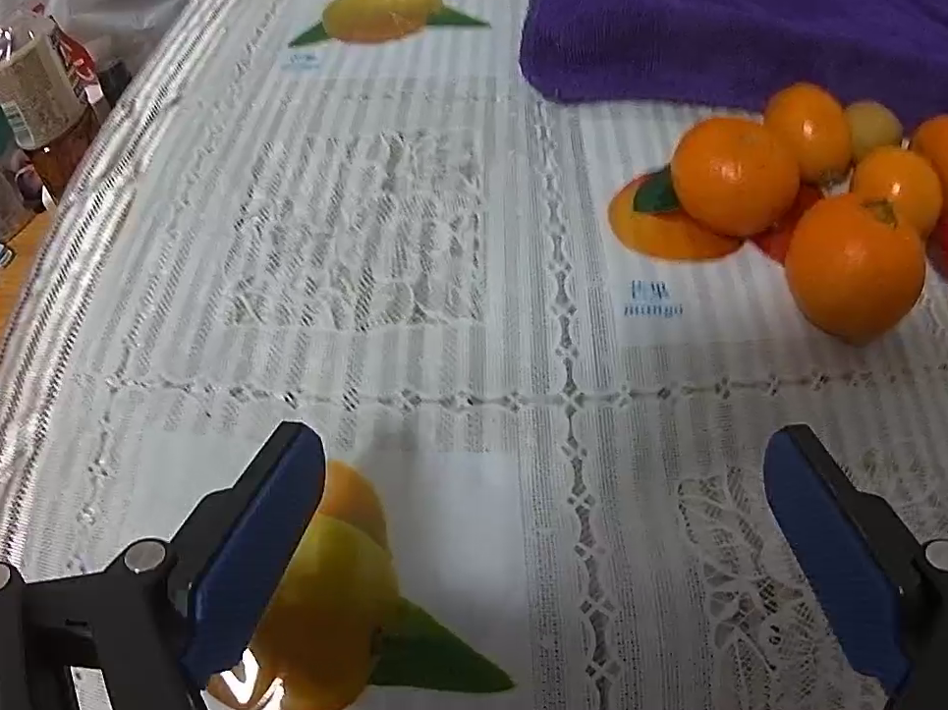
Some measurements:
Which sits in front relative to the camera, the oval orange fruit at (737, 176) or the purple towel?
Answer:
oval orange fruit
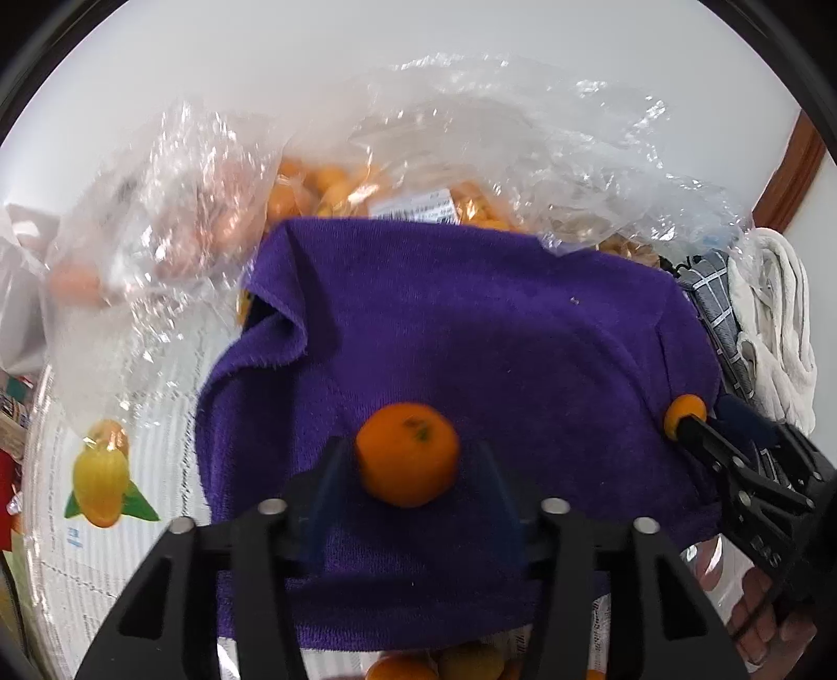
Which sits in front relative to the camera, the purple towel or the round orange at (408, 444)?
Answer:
round orange
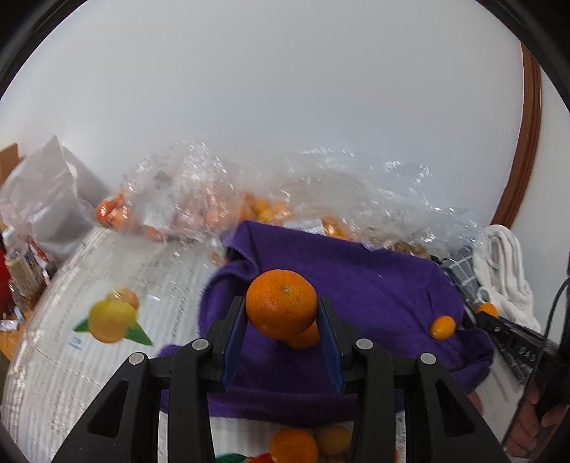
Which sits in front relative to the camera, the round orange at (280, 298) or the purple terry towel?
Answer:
round orange
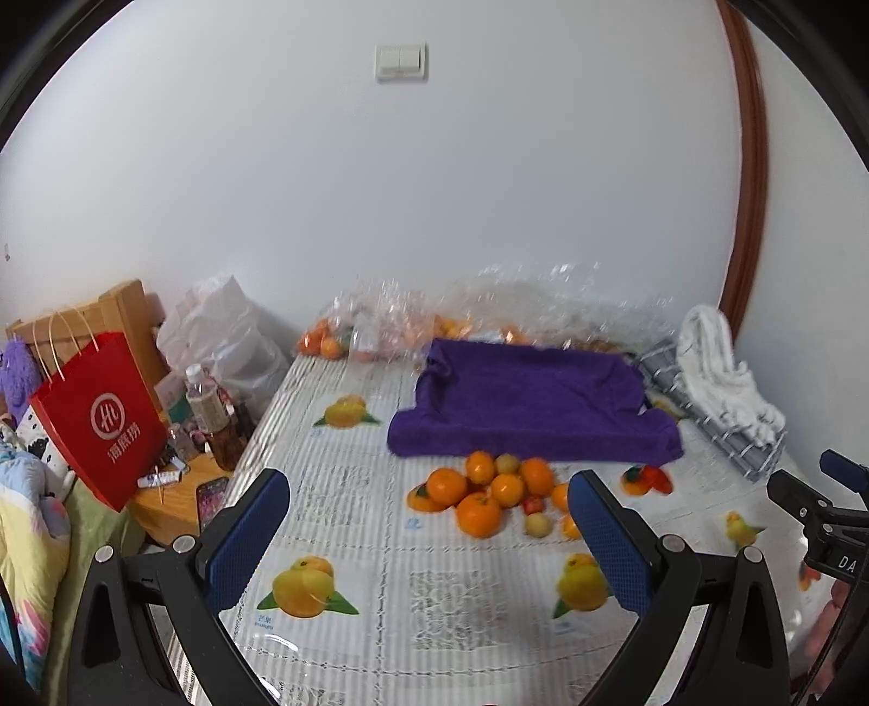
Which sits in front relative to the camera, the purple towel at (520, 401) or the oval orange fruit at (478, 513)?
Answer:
oval orange fruit
